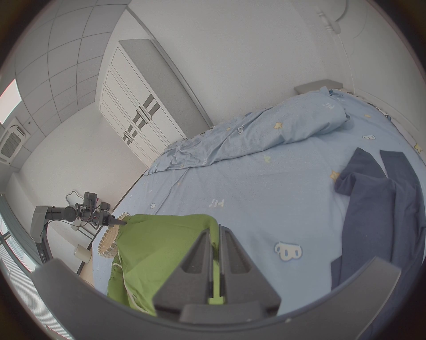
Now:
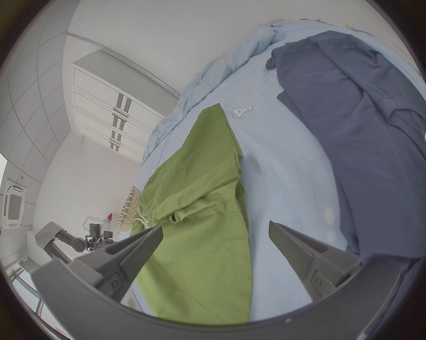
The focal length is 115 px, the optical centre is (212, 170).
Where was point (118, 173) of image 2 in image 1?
[120, 165]
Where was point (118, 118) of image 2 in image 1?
[141, 117]
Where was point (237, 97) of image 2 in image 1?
[288, 212]
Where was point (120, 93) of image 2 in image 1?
[151, 95]
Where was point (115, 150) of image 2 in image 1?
[126, 143]
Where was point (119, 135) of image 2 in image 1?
[135, 132]
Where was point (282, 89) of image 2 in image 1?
[340, 253]
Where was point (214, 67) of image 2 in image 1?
[263, 124]
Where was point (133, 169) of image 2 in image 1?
[136, 167]
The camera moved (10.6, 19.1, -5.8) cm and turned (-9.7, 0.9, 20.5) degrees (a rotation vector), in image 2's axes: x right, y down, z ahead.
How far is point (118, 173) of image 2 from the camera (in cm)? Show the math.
In image 1: (120, 165)
Lens distortion: too large to triangulate
Depth ≈ 217.2 cm
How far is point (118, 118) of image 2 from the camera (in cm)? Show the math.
In image 1: (141, 117)
Lens distortion: too large to triangulate
Depth ≈ 124.8 cm
